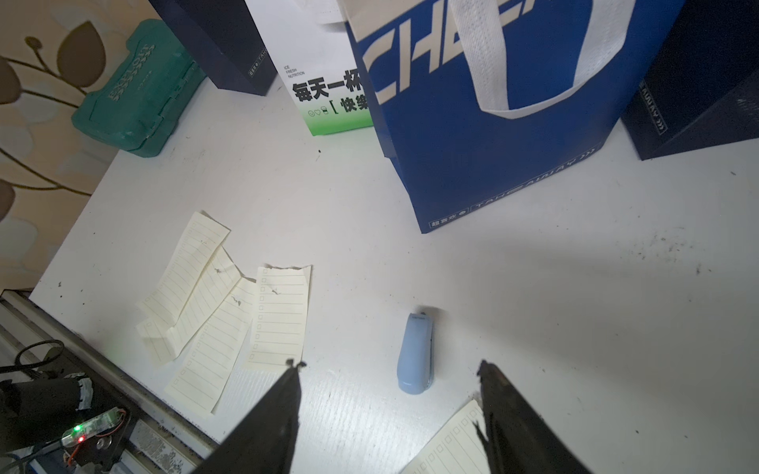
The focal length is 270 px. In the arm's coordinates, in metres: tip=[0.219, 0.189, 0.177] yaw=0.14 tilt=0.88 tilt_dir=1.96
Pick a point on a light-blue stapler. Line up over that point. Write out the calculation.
Light-blue stapler: at (415, 352)
Where the gripper would land: (437, 360)
Gap right in the image ≈ -0.014 m
Gap up in the image ≈ 0.006 m
Image right, in the arm's axes = (cos(yaw), sin(yaw)) = (cos(0.14), sin(0.14)) = (0.990, 0.140)
Image up, in the arm's axes = (-sin(yaw), cos(yaw)) = (-0.140, 0.990)
Move = gap right × image right + gap up × image up = -0.014 × (0.990, 0.140) + 0.006 × (-0.140, 0.990) = (-0.015, 0.004) m
New position = tip + move = (0.219, 0.189) + (-0.015, 0.004) = (0.204, 0.193) m
Length of the move = √((-0.015)² + 0.004²) = 0.016 m
Already lined up (within 0.02 m)? 0.016 < 0.02, so yes
